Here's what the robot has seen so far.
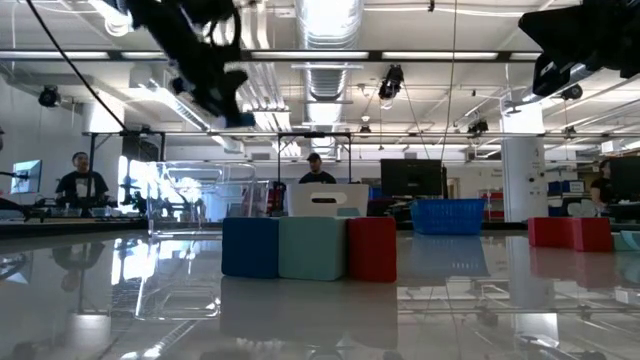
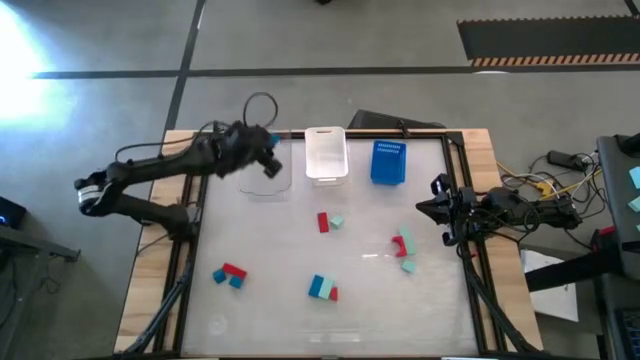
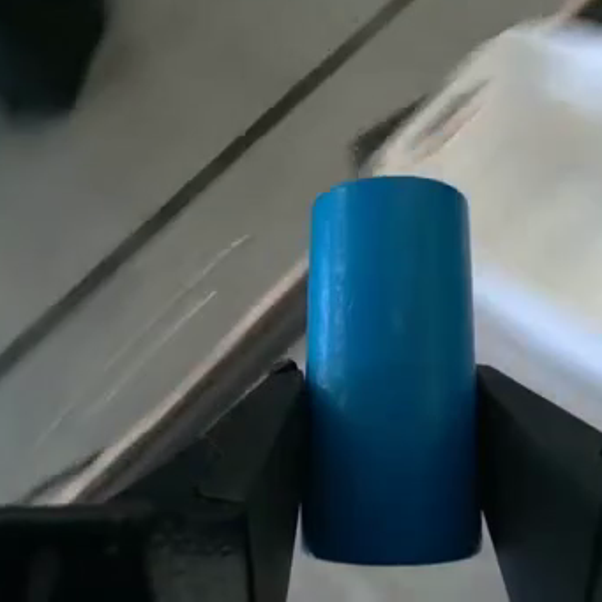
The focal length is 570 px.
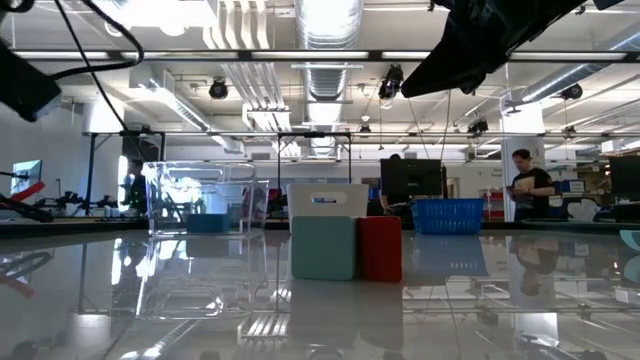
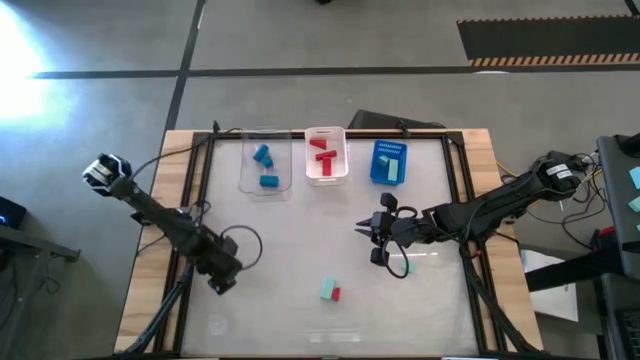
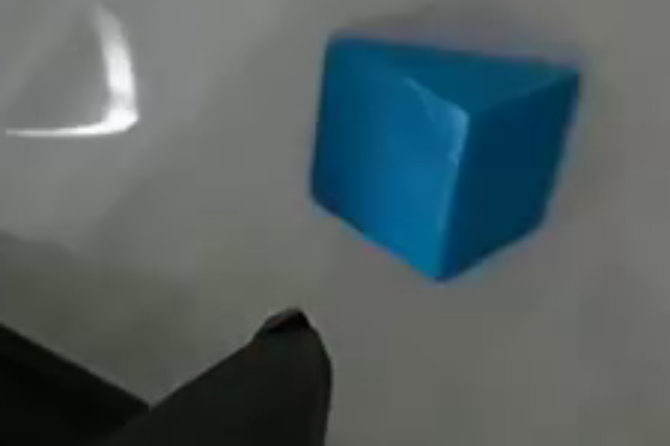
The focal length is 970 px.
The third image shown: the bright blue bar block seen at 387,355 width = 2.9 cm
